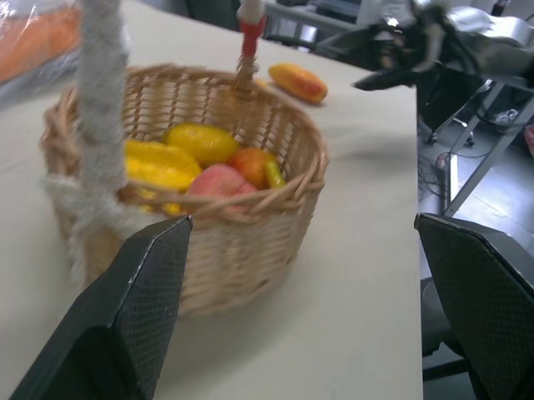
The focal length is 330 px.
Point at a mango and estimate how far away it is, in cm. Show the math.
Location: (295, 79)
Edges: (291, 93), (304, 69)
Apparent size = sqrt((304 - 291)^2 + (93 - 69)^2) = 27 px
True size: about 4.8 cm
Distance from the camera = focal length * true size / apparent size = 330 * 4.8 / 27 = 58.7 cm
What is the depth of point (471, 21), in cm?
37.3
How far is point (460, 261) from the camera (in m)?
0.078
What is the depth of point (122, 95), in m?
0.128
